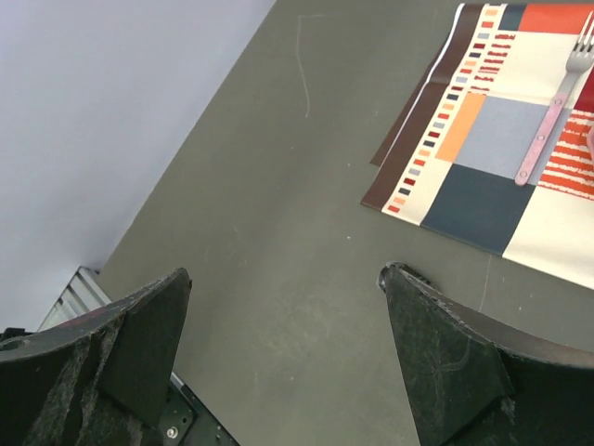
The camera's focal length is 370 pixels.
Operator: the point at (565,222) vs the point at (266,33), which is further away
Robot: the point at (266,33)
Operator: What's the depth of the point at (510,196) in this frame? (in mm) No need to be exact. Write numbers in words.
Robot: three hundred ninety-four millimetres
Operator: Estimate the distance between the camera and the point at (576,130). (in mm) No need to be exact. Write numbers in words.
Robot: three hundred eighty-six millimetres
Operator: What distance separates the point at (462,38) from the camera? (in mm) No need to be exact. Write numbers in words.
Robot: four hundred ninety-one millimetres
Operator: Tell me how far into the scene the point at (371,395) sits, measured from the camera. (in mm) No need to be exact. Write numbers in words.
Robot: three hundred eighty-eight millimetres
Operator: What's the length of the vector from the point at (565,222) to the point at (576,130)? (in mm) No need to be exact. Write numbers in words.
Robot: one hundred six millimetres
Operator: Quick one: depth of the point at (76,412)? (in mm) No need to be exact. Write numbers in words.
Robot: seventy-one millimetres
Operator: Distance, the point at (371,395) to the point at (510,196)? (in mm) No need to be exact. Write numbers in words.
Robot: two hundred sixty-two millimetres
